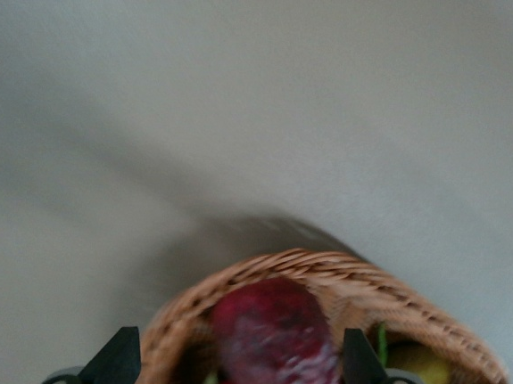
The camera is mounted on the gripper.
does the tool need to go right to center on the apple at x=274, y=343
yes

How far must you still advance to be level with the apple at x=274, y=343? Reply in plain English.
The apple at x=274, y=343: 3.9 centimetres.

